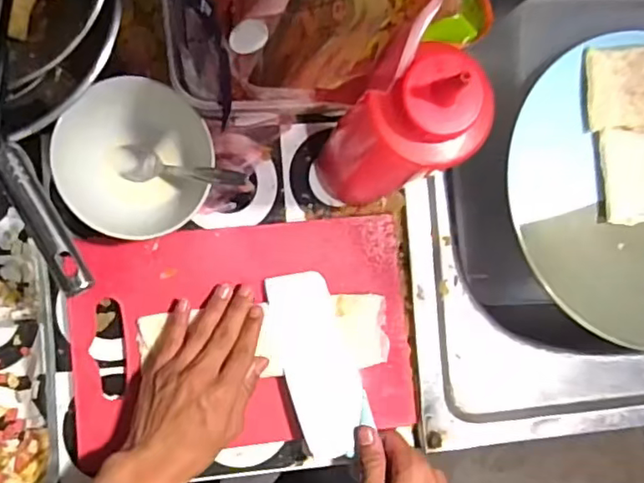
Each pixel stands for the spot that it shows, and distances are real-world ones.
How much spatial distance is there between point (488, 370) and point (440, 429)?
6.8 cm

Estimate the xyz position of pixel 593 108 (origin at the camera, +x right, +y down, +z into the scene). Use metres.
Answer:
(0.223, -0.110, 0.490)

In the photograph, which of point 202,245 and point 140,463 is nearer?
point 140,463

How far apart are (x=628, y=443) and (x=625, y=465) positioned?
52 millimetres

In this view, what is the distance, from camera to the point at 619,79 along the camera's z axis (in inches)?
19.27

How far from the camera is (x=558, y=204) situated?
0.48 metres

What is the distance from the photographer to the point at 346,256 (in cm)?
50.7

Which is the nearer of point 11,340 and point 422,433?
point 11,340

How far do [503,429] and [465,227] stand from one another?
19.8 centimetres

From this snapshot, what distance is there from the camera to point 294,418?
48.3 cm

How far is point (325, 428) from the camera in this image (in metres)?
0.48

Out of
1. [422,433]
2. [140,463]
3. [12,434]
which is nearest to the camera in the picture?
[140,463]

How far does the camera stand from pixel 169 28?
40.6 centimetres

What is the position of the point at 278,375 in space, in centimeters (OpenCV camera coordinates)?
(-3.6, 11.2, 48.4)

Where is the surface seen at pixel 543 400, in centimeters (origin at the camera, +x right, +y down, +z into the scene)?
(20.0, 14.4, 53.5)

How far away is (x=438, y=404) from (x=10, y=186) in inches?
14.82

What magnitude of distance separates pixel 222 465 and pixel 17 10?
0.39 meters

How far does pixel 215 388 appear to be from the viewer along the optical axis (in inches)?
17.01

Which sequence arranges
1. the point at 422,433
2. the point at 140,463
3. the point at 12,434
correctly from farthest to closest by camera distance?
the point at 422,433
the point at 12,434
the point at 140,463

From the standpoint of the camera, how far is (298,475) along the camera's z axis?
0.82 m

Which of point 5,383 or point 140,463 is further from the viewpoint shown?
point 5,383

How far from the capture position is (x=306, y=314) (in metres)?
0.50

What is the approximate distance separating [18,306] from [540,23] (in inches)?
19.33
